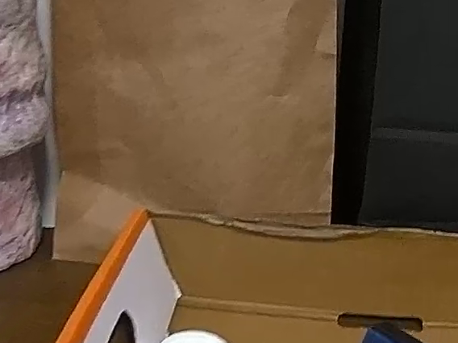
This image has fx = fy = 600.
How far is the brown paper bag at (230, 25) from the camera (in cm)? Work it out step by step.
Real span ≈ 20.4 cm
Edges: (52, 27), (334, 24)
Apparent span = √((334 - 52)² + (27 - 24)²) = 282 px
Distance from the camera = focal length × real span / apparent span = 600 × 20.4 / 282 = 43.4 cm
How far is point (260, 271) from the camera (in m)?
0.385
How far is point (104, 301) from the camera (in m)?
0.295
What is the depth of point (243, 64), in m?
0.402
